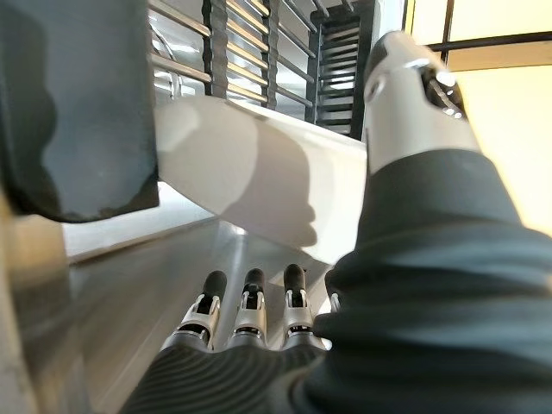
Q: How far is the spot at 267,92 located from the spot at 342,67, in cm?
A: It's about 14.1 cm.
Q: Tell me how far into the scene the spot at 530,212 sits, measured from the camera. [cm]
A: It's roughly 40.0 cm from the lens.
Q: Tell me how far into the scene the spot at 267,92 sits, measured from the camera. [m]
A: Roughly 0.276 m.
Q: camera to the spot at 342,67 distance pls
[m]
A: Roughly 0.353 m from the viewpoint.
